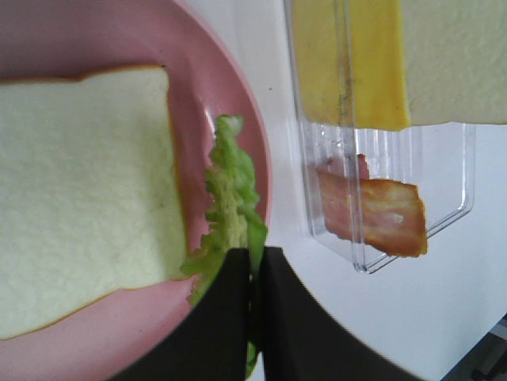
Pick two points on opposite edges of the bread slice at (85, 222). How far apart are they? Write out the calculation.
Physical span ≈ 9.5 cm
Opposite edges: (70, 80), (94, 300)
Span in the image = √((94 - 70)² + (300 - 80)²) = 221 px
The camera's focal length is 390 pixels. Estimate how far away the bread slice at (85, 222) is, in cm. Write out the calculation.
Depth = focal length × physical span / span in the image = 390 × 9.5 / 221 = 16.8 cm
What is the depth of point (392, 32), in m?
0.179
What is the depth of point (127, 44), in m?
0.178
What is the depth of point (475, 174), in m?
0.417
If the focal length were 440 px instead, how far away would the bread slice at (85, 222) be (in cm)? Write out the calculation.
Depth = focal length × physical span / span in the image = 440 × 9.5 / 221 = 18.9 cm
